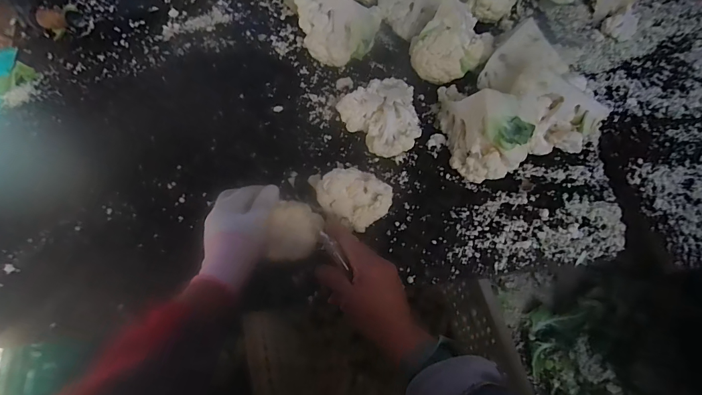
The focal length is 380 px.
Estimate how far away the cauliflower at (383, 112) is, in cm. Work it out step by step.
Edge pixels: (340, 118), (418, 118)
Real size ≈ 11.3 cm
Size in pixels = 418 − 340 = 78 px
Depth = focal length × real size / size in pixels = 380 × 11.3 / 78 = 55.1 cm
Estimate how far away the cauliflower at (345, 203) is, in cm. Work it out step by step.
Edge pixels: (314, 175), (380, 218)
Real size ≈ 9.9 cm
Size in pixels = √((380 − 314)² + (218 − 175)²) = 79 px
Depth = focal length × real size / size in pixels = 380 × 9.9 / 79 = 47.6 cm
